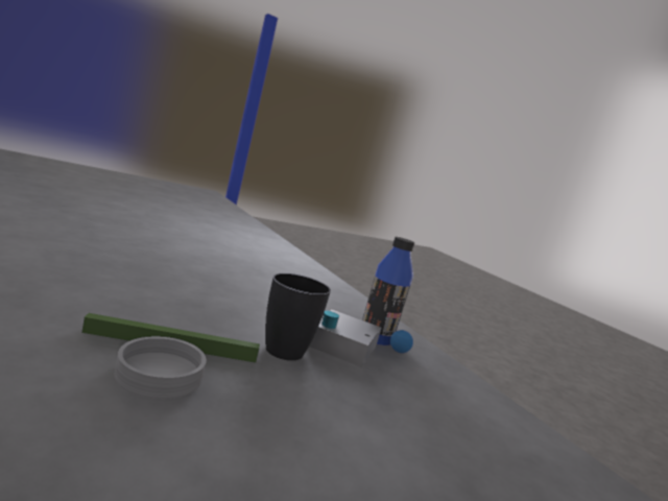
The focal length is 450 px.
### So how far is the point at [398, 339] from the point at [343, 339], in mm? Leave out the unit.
99

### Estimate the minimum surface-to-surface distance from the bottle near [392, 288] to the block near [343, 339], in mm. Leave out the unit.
11

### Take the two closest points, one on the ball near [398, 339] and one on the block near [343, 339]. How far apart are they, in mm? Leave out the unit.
18

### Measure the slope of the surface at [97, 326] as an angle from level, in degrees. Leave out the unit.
90

